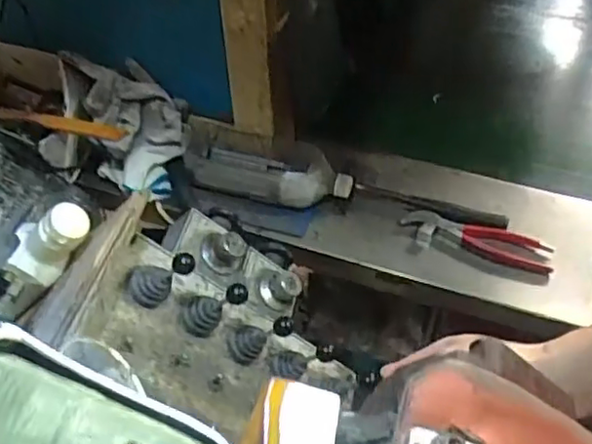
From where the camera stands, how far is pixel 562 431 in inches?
10.48

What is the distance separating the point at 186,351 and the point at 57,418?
17.58 inches

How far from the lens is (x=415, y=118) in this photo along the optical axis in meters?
1.11

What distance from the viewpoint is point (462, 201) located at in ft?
2.94

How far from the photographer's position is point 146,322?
24.42 inches

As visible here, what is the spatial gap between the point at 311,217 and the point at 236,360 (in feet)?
0.89

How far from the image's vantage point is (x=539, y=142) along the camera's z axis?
1062 mm

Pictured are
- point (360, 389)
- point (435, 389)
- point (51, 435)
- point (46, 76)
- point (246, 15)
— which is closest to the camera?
point (51, 435)

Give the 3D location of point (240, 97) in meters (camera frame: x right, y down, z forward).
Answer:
(-0.078, -0.175, 0.896)

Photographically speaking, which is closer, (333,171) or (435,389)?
(435,389)

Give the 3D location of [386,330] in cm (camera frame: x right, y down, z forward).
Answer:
(15.9, 19.0, 110.6)

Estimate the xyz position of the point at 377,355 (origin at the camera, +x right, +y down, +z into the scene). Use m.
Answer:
(0.145, 0.236, 1.114)

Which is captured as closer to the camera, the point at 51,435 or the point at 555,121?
the point at 51,435

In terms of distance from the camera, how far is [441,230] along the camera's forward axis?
2.810 feet

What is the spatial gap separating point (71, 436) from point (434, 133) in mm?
935

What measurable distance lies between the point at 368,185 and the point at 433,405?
2.213ft

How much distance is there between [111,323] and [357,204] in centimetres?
40.5

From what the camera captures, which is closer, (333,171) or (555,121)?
(333,171)

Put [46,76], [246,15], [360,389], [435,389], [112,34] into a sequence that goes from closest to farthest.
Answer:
[435,389]
[360,389]
[246,15]
[112,34]
[46,76]

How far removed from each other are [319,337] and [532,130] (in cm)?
50.4

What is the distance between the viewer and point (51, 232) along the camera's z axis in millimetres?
612

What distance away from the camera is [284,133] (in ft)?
3.36

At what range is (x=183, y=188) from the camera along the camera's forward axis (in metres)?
0.92
